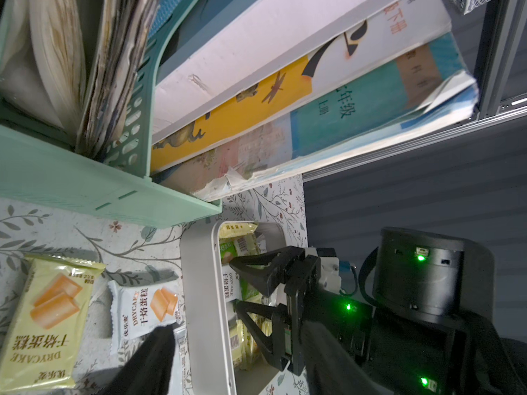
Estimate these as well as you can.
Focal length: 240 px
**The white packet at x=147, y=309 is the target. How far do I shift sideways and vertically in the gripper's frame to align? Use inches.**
left 3.2, down 3.7

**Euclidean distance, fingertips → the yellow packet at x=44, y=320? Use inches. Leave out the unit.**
5.7

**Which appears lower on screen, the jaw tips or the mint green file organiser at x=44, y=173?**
the jaw tips

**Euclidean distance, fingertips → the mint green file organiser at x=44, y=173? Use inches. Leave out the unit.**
5.3

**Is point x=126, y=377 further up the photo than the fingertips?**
no

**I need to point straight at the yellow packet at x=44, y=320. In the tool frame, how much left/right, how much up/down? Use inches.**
left 5.1, down 2.0

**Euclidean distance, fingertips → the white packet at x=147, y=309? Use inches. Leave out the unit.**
6.1

